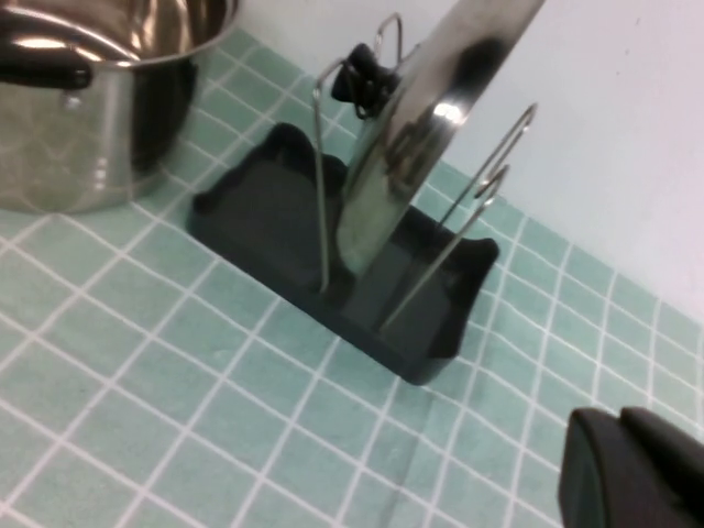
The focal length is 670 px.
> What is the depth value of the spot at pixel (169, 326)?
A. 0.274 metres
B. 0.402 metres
B
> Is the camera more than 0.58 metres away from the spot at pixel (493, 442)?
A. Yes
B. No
B
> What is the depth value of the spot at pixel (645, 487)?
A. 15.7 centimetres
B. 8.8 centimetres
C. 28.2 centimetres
B
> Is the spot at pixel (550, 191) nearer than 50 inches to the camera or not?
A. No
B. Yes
B
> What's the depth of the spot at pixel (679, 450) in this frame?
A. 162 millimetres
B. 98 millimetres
B
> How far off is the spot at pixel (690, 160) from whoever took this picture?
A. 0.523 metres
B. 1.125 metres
A
